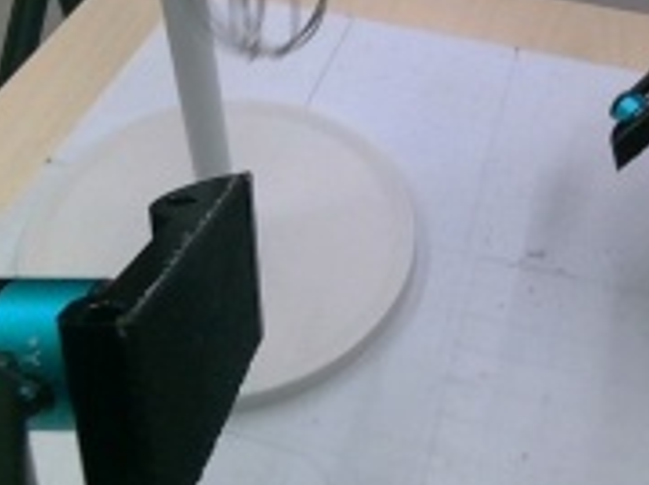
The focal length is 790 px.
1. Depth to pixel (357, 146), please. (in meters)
0.474 m.
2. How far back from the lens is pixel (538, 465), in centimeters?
35.5 cm.
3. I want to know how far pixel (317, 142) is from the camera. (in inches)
18.8 in.
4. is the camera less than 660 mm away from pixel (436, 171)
Yep.
